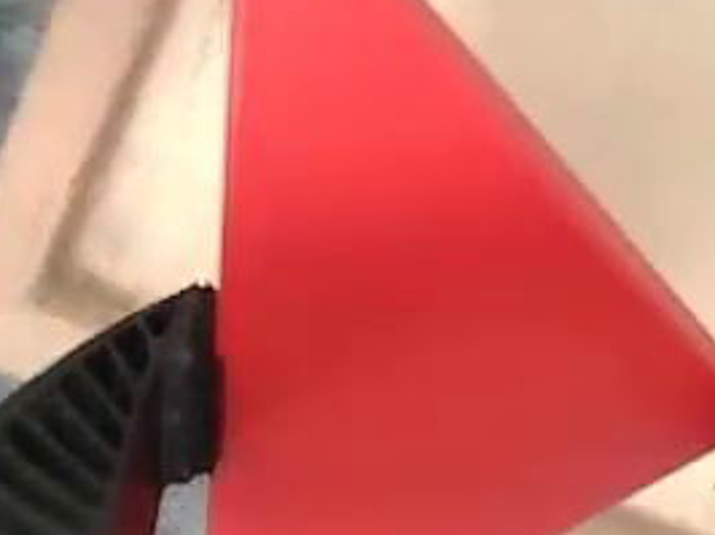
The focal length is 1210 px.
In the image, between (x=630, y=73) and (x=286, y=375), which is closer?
(x=286, y=375)

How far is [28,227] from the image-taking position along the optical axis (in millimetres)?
151

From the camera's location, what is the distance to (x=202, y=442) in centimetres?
11.9

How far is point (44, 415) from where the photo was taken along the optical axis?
0.108m

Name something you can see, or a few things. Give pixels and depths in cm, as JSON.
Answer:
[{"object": "big red triangle", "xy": [391, 224], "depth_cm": 10.9}]

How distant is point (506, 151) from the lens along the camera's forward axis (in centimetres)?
10.4

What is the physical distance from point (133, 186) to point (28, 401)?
52 mm

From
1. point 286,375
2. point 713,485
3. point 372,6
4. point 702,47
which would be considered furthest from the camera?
point 713,485

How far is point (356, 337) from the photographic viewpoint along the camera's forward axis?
0.116m

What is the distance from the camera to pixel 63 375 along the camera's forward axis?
11.2 cm

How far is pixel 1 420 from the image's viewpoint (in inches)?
4.14

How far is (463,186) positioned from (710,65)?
5.5cm

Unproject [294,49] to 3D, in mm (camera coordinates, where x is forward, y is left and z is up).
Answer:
(100, 5, 18)

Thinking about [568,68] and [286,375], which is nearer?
[286,375]

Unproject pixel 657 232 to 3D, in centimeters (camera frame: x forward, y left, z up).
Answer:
(15.4, -3.8, 0.4)

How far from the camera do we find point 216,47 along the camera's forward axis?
148 mm

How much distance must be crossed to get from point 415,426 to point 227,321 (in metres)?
0.021

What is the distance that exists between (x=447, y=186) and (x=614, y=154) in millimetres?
50
